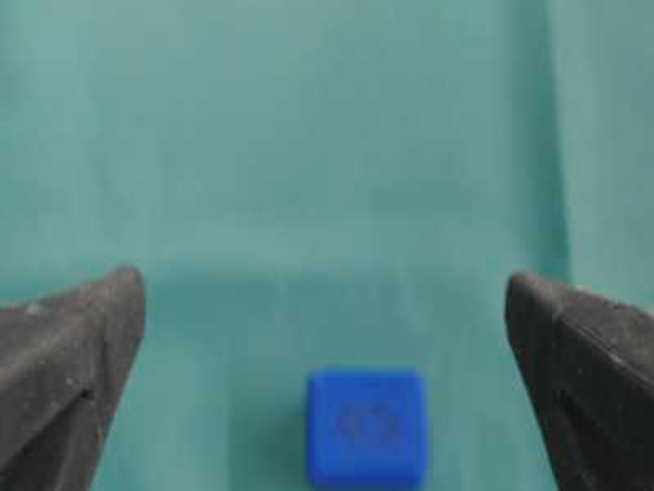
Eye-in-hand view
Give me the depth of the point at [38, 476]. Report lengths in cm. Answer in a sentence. I'd estimate 13.3 centimetres.
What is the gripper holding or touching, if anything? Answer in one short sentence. The gripper isn't holding anything.
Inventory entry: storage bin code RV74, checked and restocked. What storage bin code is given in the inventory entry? RV74
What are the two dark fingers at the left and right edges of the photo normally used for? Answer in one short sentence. They are used to grasp and hold objects.
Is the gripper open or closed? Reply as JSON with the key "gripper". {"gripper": "open"}
